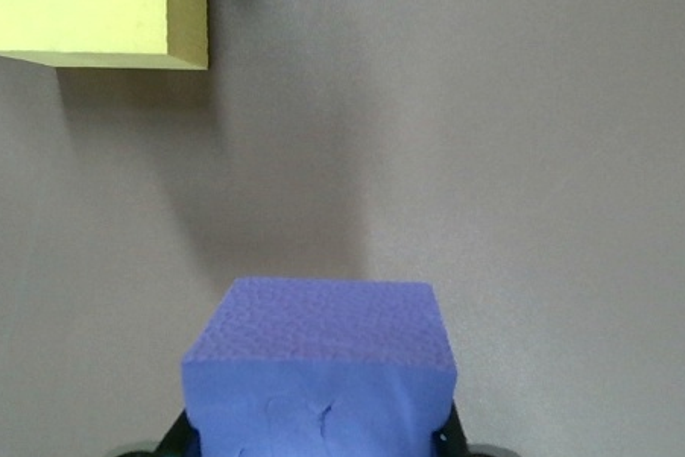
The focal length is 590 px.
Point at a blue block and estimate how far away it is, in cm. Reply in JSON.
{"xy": [319, 381], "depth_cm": 12.7}
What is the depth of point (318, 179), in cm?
24.8
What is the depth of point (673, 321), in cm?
26.4
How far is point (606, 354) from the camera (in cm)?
26.6
